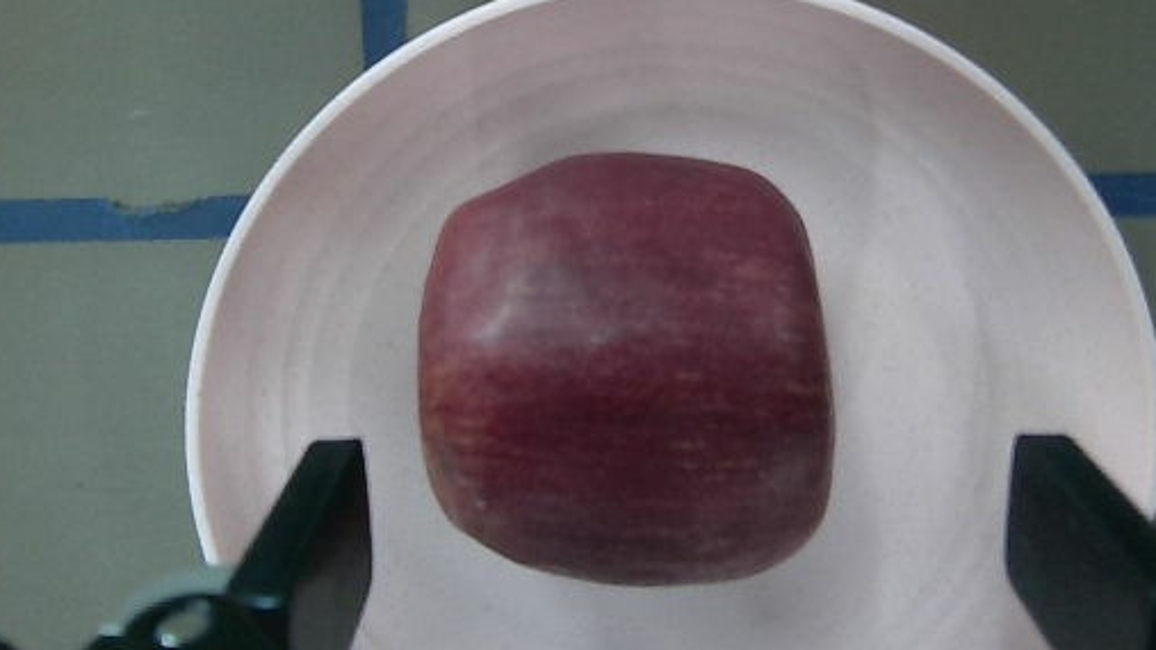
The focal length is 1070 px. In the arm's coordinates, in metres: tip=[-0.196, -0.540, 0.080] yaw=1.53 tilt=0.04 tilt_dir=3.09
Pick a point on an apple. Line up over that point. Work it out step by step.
Apple: at (628, 391)
Where the gripper would land: (685, 469)
Error right in the image ≈ -0.009 m
Error up in the image ≈ 0.014 m
Image right, in the arm's axes = (cos(yaw), sin(yaw)) = (cos(1.53), sin(1.53)) = (0.041, 0.999)
Image up, in the arm's axes = (-sin(yaw), cos(yaw)) = (-0.999, 0.041)
Move = error right * image right + error up * image up = -0.009 * (0.041, 0.999) + 0.014 * (-0.999, 0.041) = (-0.014, -0.008) m
New position = tip + move = (-0.196, -0.540) + (-0.014, -0.008) = (-0.210, -0.548) m
Length of the move = sqrt((-0.014)^2 + (-0.008)^2) = 0.016 m
Lined up already (within 0.02 m)? 0.016 < 0.02, so yes
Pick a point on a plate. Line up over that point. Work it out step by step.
Plate: at (979, 283)
Where the gripper would land: (685, 469)
Error right in the image ≈ 0.066 m
Error up in the image ≈ 0.011 m
Image right, in the arm's axes = (cos(yaw), sin(yaw)) = (cos(1.53), sin(1.53)) = (0.041, 0.999)
Image up, in the arm's axes = (-sin(yaw), cos(yaw)) = (-0.999, 0.041)
Move = error right * image right + error up * image up = 0.066 * (0.041, 0.999) + 0.011 * (-0.999, 0.041) = (-0.008, 0.066) m
New position = tip + move = (-0.196, -0.540) + (-0.008, 0.066) = (-0.204, -0.474) m
Length of the move = sqrt((-0.008)^2 + 0.066^2) = 0.066 m
Lined up already (within 0.02 m)? 0.066 >= 0.02, so no
